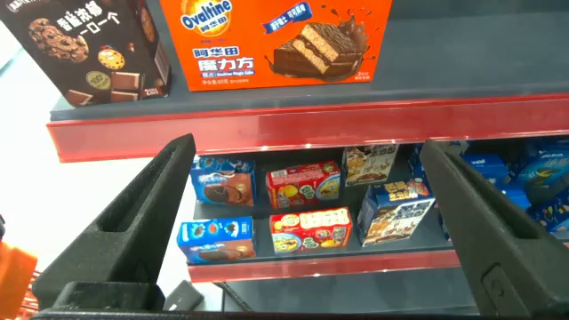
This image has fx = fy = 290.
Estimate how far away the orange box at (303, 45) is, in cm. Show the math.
Real size ≈ 12.3 cm
Edges: (175, 45), (380, 45)
Size in the image = 380 - 175 = 205 px
Depth = focal length · real size / size in the image = 290 · 12.3 / 205 = 17.4 cm
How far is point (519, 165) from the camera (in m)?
0.469
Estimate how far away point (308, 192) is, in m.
0.498
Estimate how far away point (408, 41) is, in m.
0.249
